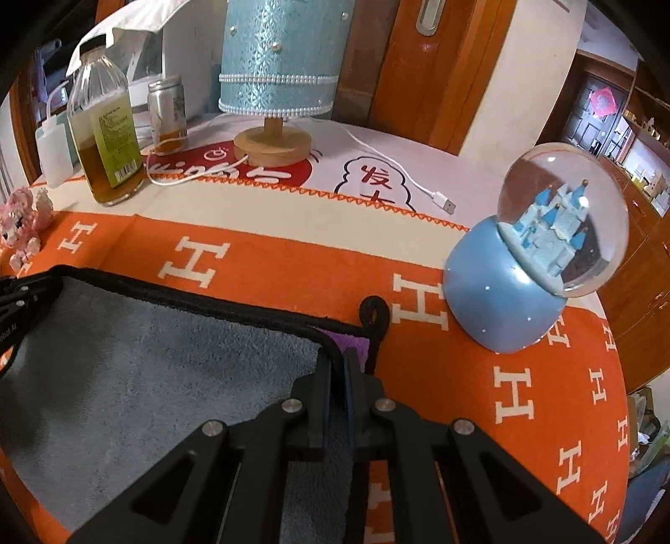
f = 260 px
The snow globe located at (540, 251) has a depth from the camera of 12 cm.
The spot at pixel (392, 210) has a depth from the camera of 25 cm.
The spot at pixel (201, 202) has a depth from the camera of 21 cm.
The spot at pixel (401, 177) has a depth from the camera of 30 cm.
The spot at pixel (258, 241) has a depth from the camera of 19 cm.
The spot at pixel (261, 324) has a depth from the camera of 13 cm.
The spot at pixel (271, 159) sits 26 cm from the camera.
